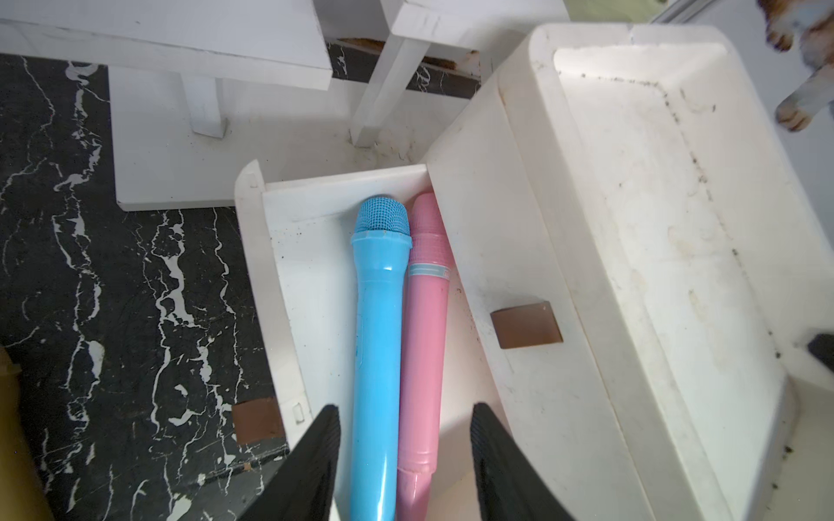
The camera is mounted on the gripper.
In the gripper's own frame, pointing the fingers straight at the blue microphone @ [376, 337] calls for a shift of 2.3 cm left and 5.7 cm down.
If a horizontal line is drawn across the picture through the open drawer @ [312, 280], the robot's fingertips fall below it.
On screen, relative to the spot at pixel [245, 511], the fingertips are higher.
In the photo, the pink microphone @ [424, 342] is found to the right of the gripper.
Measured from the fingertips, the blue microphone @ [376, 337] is 11.8 cm away.
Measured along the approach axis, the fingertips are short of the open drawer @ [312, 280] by 13.6 cm.
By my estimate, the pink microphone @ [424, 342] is 22.7 cm from the camera.
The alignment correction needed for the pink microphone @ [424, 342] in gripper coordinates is 1.2 cm right and 7.2 cm down.
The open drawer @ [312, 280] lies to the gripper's left.
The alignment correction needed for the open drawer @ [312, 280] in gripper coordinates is 7.6 cm left and 3.3 cm down.
